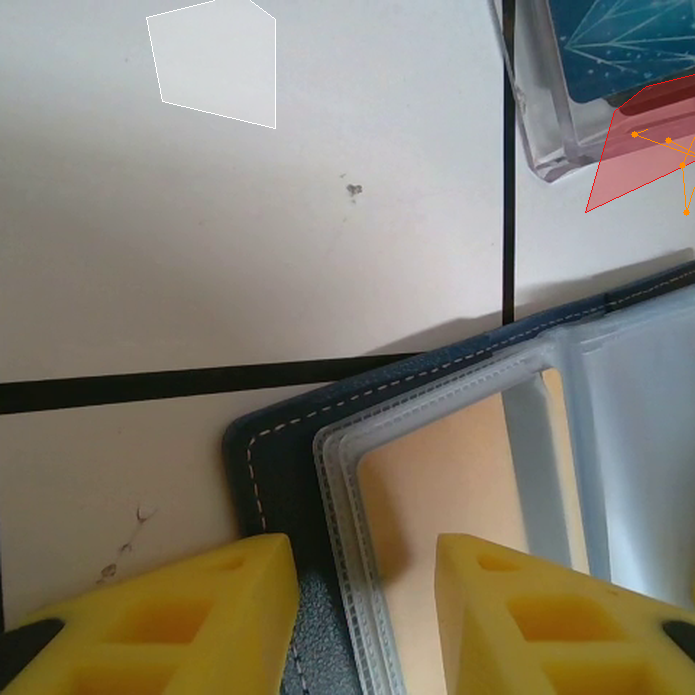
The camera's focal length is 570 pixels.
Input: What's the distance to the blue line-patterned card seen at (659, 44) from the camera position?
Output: about 111 mm
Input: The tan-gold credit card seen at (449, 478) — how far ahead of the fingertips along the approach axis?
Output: about 16 mm
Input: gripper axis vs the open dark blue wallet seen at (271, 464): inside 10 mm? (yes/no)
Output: no
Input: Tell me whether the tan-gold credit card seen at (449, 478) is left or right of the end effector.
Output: right
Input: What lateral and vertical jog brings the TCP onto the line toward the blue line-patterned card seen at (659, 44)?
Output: right 58 mm, up 77 mm
